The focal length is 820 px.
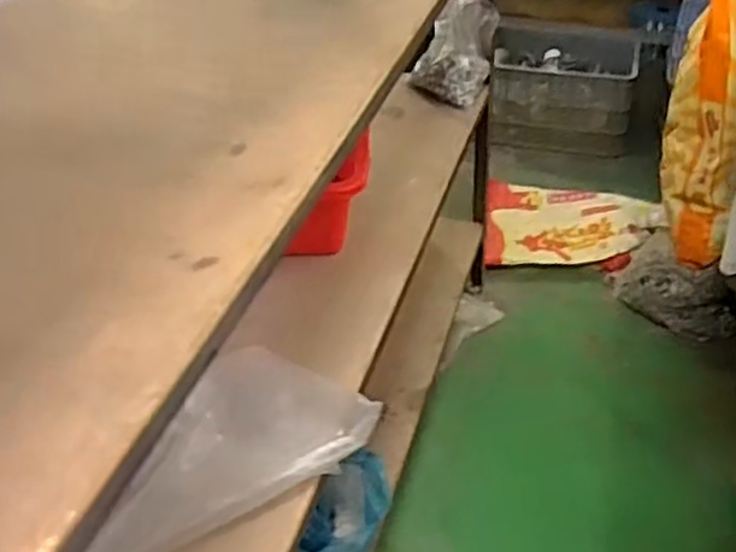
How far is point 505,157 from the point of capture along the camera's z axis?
2761mm

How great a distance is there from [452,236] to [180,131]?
103.7cm

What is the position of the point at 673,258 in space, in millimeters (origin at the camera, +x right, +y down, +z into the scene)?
(774, -44, 2042)

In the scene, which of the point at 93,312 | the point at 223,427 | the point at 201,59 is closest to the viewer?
the point at 93,312

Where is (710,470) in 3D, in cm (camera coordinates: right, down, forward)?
(65.1, 37.0, 153.8)

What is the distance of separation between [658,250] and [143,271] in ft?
5.43

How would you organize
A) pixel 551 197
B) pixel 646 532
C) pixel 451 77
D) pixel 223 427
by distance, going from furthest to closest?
pixel 551 197 → pixel 451 77 → pixel 646 532 → pixel 223 427

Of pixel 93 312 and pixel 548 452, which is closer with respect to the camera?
pixel 93 312

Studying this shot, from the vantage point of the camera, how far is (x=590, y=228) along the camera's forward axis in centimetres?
233.5

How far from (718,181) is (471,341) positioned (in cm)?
70.9

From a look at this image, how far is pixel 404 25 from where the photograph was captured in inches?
44.62

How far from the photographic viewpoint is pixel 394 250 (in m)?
1.29

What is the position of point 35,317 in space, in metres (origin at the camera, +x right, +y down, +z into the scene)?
(-0.261, 0.033, 0.660)

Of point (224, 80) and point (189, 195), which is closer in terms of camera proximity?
point (189, 195)

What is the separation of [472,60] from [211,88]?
869 millimetres

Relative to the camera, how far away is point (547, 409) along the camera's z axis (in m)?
1.81

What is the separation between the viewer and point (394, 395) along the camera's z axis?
5.221ft

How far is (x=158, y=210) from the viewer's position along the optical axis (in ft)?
2.54

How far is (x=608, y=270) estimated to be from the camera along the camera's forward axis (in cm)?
222.5

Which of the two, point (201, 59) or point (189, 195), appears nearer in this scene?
point (189, 195)

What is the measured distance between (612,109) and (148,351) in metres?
2.36

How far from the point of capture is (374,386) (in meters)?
1.59

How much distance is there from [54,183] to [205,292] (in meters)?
0.25
